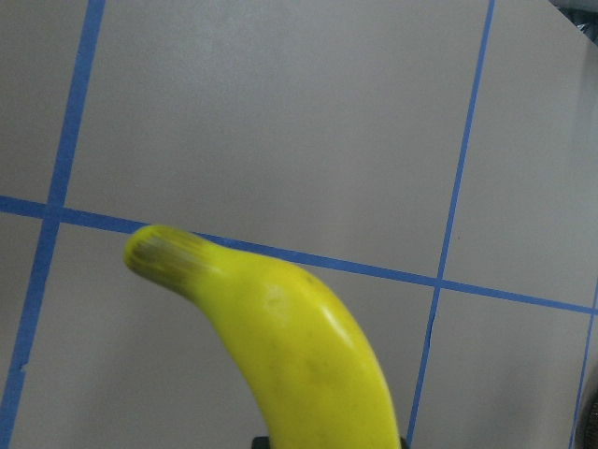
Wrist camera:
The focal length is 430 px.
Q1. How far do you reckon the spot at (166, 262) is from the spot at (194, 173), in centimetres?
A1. Estimated: 19.2 cm.

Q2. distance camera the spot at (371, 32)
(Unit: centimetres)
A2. 41.9 cm.

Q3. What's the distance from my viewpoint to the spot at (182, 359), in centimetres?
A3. The spot at (182, 359) sits about 34.1 cm away.

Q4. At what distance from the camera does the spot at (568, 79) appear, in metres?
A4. It's 0.618 m away.

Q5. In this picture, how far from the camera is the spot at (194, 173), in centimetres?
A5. Roughly 33.5 cm.

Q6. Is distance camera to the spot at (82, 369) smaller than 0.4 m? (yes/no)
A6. yes

